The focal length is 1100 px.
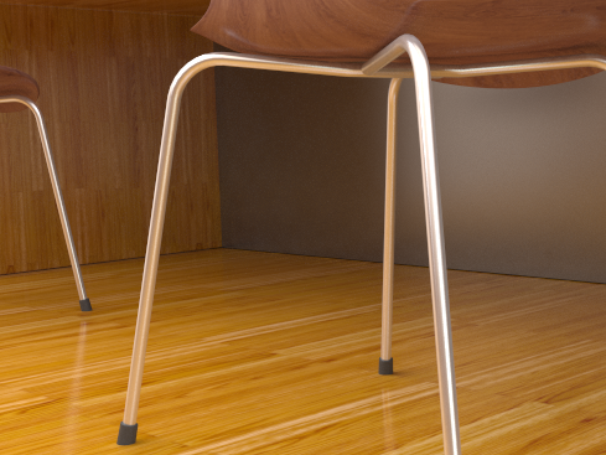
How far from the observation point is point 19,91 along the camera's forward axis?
1854 millimetres

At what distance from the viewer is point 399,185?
2.27 meters

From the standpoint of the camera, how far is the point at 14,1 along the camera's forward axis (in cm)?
232

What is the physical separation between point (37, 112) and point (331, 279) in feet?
2.05

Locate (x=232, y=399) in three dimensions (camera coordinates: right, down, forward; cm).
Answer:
(-8, 19, 121)

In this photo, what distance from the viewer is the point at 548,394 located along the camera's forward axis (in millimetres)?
1168

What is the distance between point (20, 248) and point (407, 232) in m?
0.81

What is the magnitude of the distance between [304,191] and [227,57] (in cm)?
150

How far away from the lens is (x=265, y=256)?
2.53 metres

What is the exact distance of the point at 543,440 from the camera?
100cm

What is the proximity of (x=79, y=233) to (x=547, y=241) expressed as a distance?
3.41 feet

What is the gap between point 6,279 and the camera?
2.28 meters

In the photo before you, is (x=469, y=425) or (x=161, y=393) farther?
(x=161, y=393)

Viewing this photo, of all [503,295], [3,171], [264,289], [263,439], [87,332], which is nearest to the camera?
[263,439]

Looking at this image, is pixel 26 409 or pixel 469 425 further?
pixel 26 409

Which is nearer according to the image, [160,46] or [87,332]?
[87,332]

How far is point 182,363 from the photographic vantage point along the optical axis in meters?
1.41

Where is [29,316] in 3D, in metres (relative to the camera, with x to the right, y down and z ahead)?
(-0.44, 0.14, 1.81)

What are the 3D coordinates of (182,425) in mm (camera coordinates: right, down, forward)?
(-120, 199, 1113)

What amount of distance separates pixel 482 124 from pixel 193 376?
978mm

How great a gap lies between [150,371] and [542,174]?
94 cm

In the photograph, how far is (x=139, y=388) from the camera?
1.05 metres

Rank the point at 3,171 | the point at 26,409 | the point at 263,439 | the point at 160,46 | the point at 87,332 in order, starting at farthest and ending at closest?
the point at 160,46 → the point at 3,171 → the point at 87,332 → the point at 26,409 → the point at 263,439
